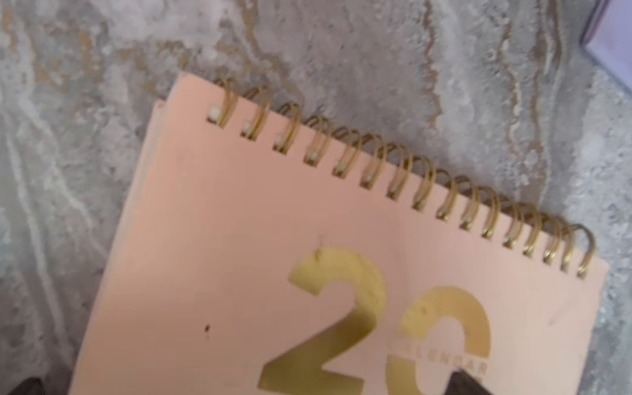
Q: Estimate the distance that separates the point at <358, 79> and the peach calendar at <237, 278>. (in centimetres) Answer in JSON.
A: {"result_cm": 6.2}
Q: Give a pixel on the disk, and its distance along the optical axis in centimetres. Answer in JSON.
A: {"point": null, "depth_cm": null}
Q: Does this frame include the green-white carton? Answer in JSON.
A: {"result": false}
